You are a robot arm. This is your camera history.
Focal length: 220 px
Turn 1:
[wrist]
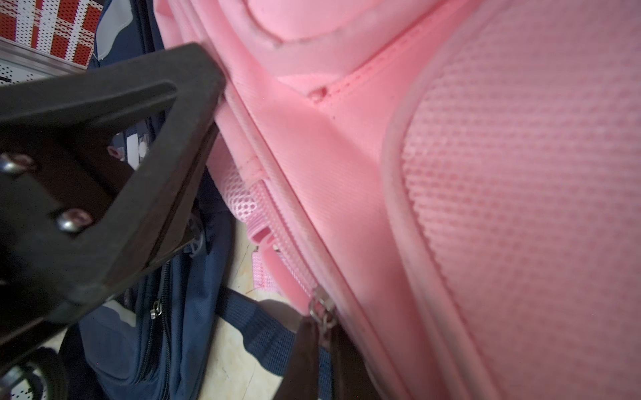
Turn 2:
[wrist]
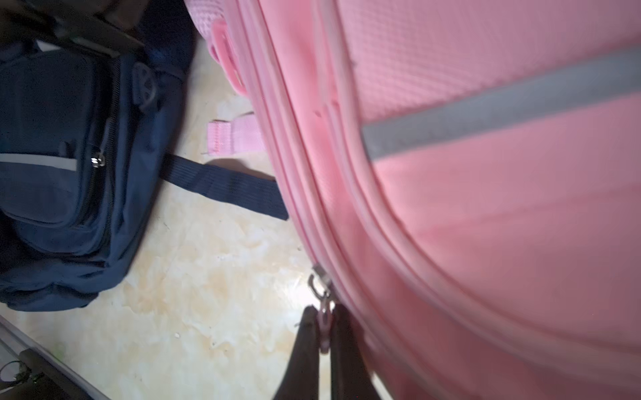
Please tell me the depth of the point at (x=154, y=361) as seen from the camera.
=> The point at (x=154, y=361) appears at a camera distance of 227 millimeters.
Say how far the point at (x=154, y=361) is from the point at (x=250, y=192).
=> Taking depth into account, the point at (x=154, y=361) and the point at (x=250, y=192) are 203 millimeters apart.
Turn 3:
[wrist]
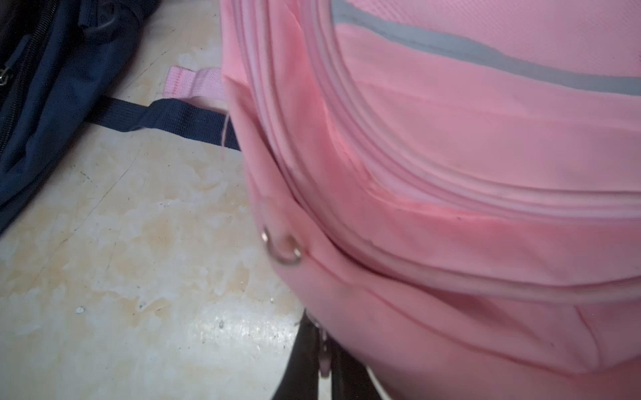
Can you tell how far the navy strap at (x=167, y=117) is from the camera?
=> The image puts the navy strap at (x=167, y=117) at a depth of 168 millimeters.
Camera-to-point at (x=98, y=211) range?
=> The depth of the point at (x=98, y=211) is 183 millimeters.
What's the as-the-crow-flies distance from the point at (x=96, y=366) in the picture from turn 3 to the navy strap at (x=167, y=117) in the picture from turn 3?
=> The distance from the point at (x=96, y=366) in the picture from turn 3 to the navy strap at (x=167, y=117) in the picture from turn 3 is 180 millimeters.
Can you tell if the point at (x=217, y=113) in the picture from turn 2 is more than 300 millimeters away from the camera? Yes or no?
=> No.
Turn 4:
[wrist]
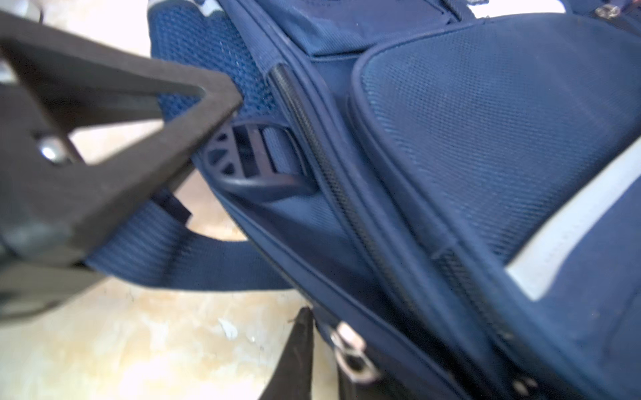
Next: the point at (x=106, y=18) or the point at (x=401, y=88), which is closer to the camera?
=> Of the two, the point at (x=106, y=18) and the point at (x=401, y=88), the one nearest the camera is the point at (x=401, y=88).
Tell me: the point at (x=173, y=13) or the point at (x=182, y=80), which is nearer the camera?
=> Measured from the camera, the closer of the point at (x=173, y=13) and the point at (x=182, y=80) is the point at (x=182, y=80).
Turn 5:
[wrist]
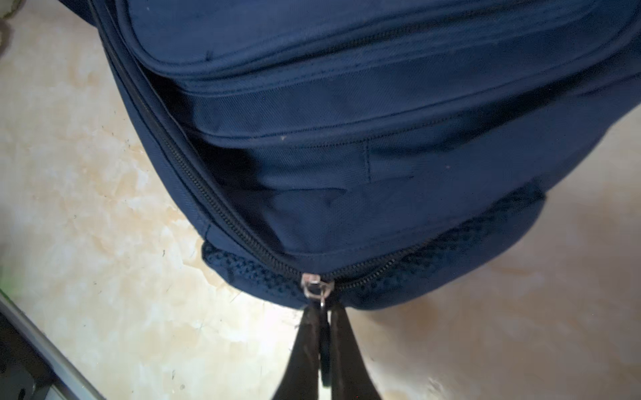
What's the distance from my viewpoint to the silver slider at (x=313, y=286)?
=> Along the camera's viewing axis, the silver slider at (x=313, y=286) is 103 millimeters out.
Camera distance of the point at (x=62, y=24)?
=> The z-distance from the camera to the point at (x=62, y=24) is 249 millimeters.
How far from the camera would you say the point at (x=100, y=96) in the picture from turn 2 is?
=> The scene depth at the point at (x=100, y=96) in the picture from turn 2 is 193 millimeters.
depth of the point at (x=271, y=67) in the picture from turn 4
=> The range from the camera to the point at (x=271, y=67) in the picture from turn 4 is 87 millimeters.
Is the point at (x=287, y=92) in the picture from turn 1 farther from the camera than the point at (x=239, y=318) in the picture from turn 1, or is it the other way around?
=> Ranking the point at (x=287, y=92) in the picture from turn 1 and the point at (x=239, y=318) in the picture from turn 1 by depth, the farther comes out as the point at (x=239, y=318) in the picture from turn 1.
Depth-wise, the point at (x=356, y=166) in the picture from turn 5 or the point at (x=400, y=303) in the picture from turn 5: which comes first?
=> Weighing the point at (x=356, y=166) in the picture from turn 5 against the point at (x=400, y=303) in the picture from turn 5 for camera distance, the nearer is the point at (x=356, y=166) in the picture from turn 5.
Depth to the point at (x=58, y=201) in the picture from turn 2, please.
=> The z-distance from the camera to the point at (x=58, y=201) in the picture from turn 2 is 209 millimeters.
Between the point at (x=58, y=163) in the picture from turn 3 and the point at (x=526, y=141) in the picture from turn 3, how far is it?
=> The 3D distance between the point at (x=526, y=141) in the picture from turn 3 and the point at (x=58, y=163) in the picture from turn 3 comes to 323 millimeters.
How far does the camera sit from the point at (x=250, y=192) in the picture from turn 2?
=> The point at (x=250, y=192) in the picture from turn 2 sits 171 millimeters from the camera.
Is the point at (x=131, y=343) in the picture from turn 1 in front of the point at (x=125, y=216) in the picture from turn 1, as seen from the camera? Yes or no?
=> No.
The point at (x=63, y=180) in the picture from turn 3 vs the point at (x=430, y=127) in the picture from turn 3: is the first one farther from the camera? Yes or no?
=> Yes.
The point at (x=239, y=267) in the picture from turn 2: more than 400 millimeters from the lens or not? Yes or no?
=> No.
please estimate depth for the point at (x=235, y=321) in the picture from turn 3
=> The z-distance from the camera to the point at (x=235, y=321) in the picture from turn 3 is 165 millimeters.
